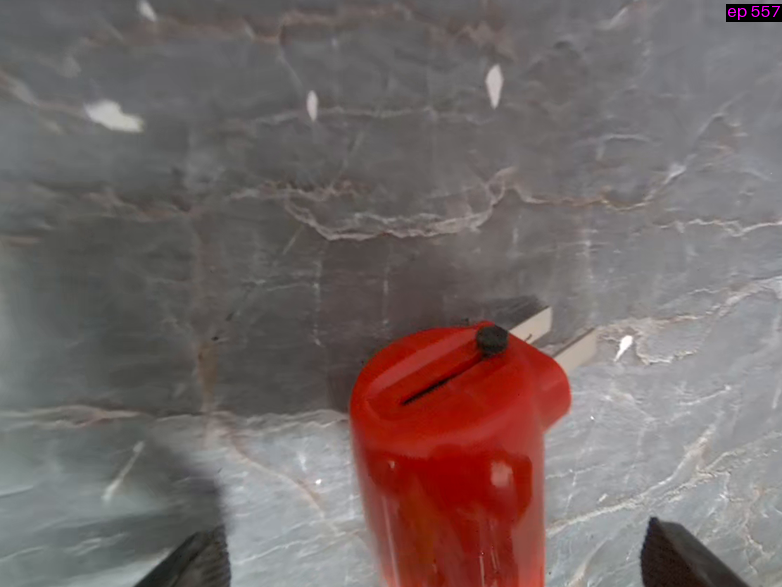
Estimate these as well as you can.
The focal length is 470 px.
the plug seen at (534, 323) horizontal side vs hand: right
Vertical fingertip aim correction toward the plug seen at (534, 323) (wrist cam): up
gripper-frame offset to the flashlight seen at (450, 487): right 0 cm / up 3 cm / back 1 cm
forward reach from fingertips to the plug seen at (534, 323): 3 cm
